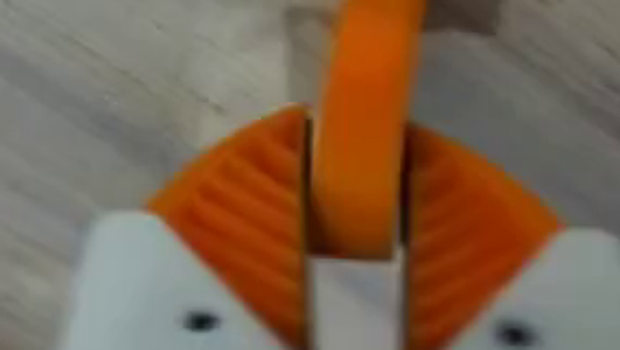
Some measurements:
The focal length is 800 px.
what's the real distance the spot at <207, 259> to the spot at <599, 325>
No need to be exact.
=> 72 mm.
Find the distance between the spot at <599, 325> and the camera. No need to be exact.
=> 139 mm.
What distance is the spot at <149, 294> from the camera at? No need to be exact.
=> 144 mm.
